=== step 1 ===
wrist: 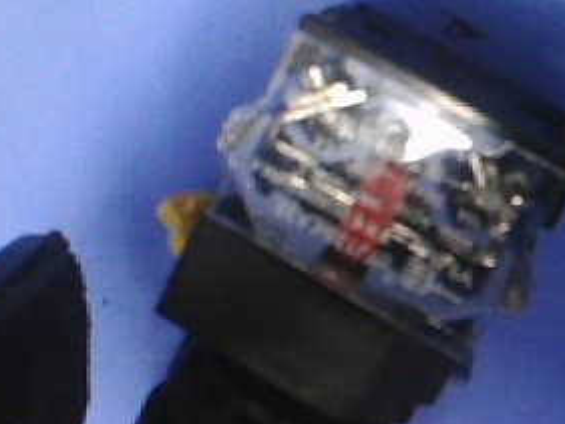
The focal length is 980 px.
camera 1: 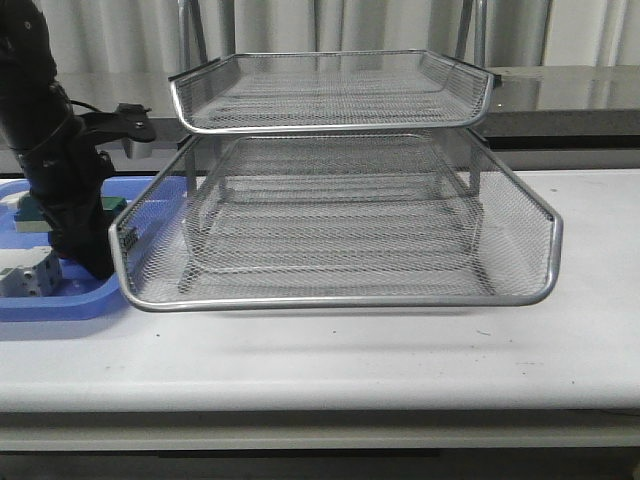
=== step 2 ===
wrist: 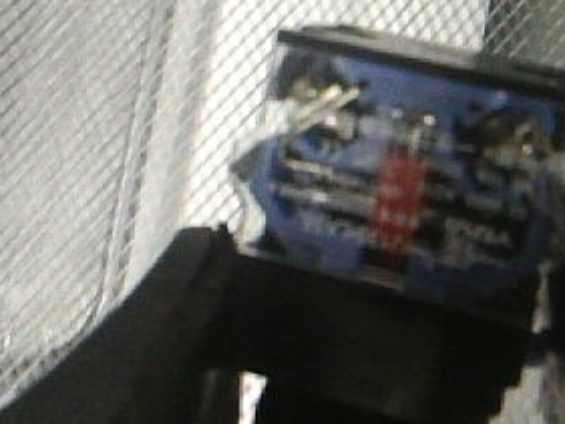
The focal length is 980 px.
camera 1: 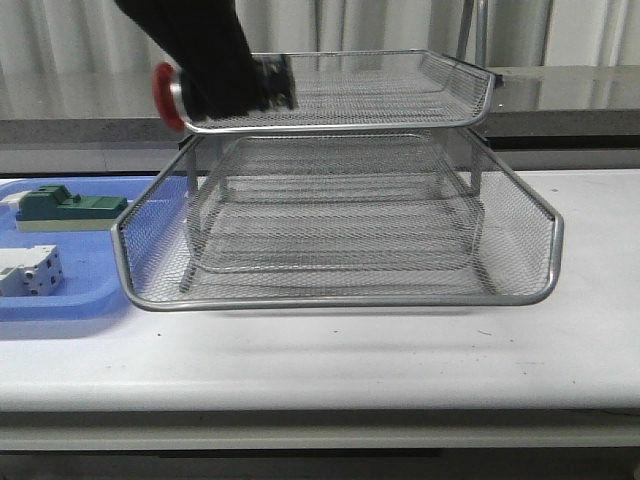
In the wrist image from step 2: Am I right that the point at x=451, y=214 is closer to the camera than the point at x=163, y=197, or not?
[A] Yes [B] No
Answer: [A]
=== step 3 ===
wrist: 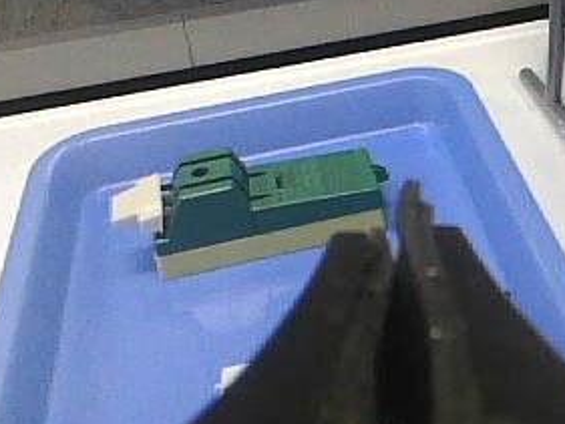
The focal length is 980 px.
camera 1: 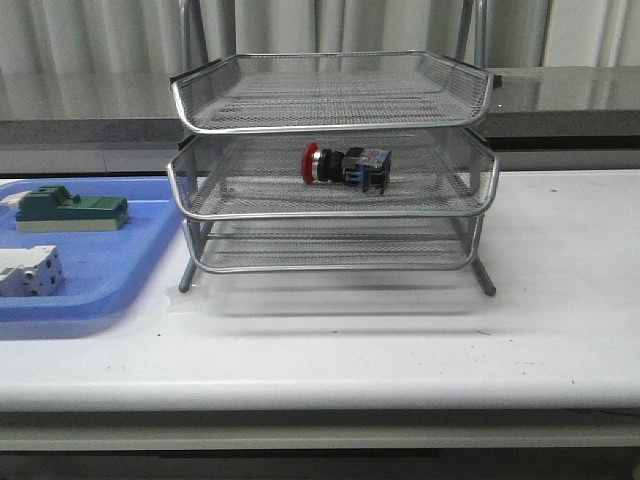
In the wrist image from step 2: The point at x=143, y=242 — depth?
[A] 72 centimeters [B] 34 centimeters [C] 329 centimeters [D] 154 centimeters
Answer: [B]
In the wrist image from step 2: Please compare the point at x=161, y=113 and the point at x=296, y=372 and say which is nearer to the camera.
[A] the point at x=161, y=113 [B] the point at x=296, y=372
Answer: [B]
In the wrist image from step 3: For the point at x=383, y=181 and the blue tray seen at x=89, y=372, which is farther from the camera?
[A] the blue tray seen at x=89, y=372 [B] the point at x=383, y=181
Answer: [B]
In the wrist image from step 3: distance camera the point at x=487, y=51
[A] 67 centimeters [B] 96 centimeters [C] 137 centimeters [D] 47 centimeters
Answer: [A]
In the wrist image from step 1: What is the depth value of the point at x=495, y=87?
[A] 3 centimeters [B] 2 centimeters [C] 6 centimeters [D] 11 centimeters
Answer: [D]
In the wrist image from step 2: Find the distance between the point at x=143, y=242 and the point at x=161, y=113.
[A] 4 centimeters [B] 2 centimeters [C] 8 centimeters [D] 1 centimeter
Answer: [A]
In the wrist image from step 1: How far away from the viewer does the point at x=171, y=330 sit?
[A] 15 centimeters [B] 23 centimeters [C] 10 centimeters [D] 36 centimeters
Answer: [A]
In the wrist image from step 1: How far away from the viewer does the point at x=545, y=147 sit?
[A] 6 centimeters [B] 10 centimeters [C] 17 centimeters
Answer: [B]
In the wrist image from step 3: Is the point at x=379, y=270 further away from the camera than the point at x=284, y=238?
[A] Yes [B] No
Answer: [B]
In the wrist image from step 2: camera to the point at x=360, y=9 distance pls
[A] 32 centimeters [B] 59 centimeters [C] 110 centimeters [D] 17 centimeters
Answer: [A]
